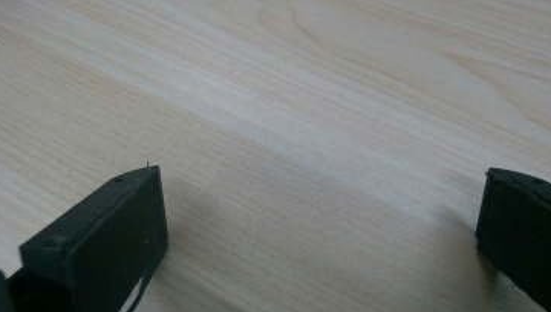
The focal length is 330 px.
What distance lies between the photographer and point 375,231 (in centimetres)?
9.6

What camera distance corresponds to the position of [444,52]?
0.416ft

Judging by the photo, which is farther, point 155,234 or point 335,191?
point 335,191

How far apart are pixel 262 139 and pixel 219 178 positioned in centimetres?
1.9

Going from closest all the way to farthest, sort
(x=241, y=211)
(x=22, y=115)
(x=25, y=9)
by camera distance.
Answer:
(x=241, y=211) → (x=22, y=115) → (x=25, y=9)

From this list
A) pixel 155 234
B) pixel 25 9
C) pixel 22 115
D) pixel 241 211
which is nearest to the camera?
pixel 155 234

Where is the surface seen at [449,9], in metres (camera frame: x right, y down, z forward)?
(0.074, -0.063, 0.138)

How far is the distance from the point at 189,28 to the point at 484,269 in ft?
0.443

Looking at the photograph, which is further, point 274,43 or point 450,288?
point 274,43

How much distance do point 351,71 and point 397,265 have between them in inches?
2.80

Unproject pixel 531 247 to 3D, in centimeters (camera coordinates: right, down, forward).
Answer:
(5.5, 1.9, 6.8)

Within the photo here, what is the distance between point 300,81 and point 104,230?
0.084m

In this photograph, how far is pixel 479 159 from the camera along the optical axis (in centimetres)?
10.5

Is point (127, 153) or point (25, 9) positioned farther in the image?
point (25, 9)

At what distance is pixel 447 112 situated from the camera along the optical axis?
114mm

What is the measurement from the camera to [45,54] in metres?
0.134

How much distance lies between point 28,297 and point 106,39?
0.370ft

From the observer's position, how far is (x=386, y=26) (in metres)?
0.135

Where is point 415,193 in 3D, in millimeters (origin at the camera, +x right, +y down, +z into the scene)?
(43, 12, 101)

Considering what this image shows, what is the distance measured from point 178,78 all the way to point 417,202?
3.70 inches

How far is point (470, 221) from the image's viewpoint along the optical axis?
96mm

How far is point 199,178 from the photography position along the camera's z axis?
10.6 cm

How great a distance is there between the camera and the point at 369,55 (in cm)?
12.7
